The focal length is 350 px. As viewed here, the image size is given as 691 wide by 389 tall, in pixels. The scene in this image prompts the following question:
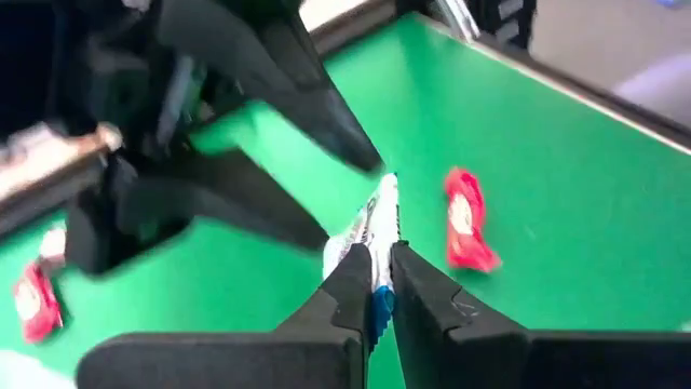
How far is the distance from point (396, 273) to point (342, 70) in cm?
38.9

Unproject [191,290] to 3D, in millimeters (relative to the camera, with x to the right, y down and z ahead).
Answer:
(-133, 78, 296)

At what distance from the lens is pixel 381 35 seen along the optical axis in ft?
1.515

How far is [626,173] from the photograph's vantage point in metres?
0.261

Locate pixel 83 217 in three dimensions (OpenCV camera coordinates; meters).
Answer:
(-0.102, 0.008, 0.134)

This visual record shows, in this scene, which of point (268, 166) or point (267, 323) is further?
point (268, 166)

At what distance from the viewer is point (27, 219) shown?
0.399 meters

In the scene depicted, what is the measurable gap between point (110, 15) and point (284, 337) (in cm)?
12.2

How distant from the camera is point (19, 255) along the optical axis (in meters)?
0.376

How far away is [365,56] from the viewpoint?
440 millimetres

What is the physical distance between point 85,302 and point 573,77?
50.4 centimetres

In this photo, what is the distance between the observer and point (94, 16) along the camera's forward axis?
108mm

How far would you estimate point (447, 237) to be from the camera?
0.264 m

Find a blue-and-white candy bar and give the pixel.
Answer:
(371, 233)

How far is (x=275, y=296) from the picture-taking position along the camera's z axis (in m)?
0.272

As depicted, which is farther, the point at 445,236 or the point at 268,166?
the point at 268,166

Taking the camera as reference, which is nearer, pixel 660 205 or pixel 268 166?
pixel 660 205

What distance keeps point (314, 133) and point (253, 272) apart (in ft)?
0.699
